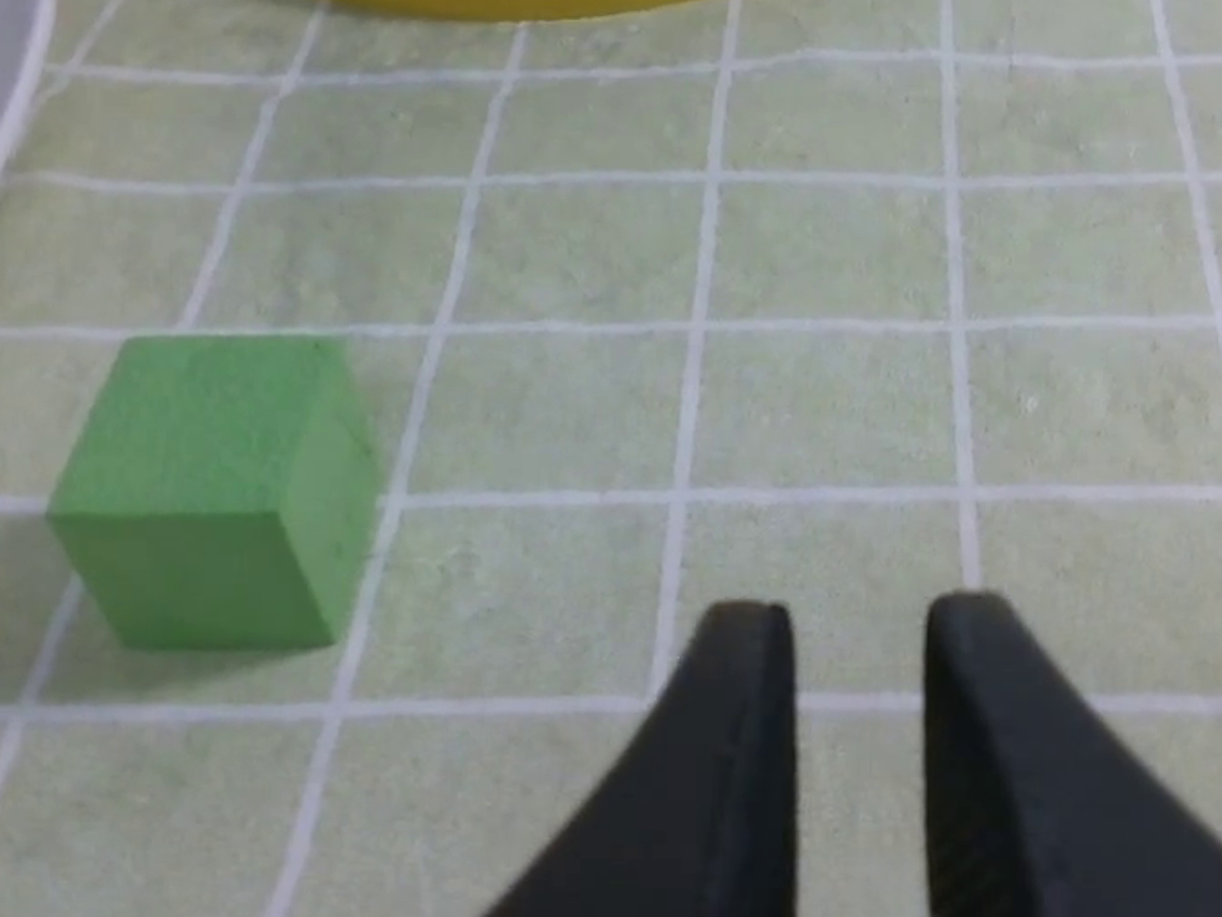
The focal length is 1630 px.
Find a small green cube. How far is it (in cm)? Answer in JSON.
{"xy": [212, 512], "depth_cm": 23.1}
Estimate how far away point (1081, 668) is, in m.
0.247
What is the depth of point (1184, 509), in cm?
26.9
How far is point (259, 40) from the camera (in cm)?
37.7
